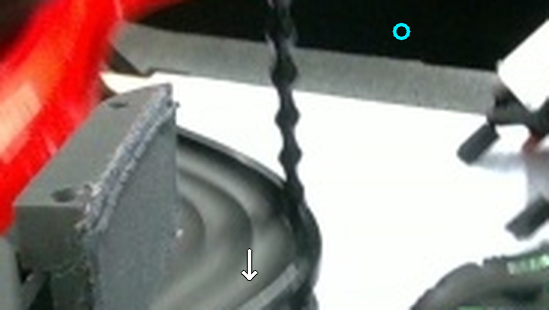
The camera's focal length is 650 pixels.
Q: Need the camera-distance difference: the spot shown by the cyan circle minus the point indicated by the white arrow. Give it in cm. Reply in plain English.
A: About 116.4 cm further away.
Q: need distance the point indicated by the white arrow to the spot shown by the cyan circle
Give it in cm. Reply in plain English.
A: I get 126.4 cm.
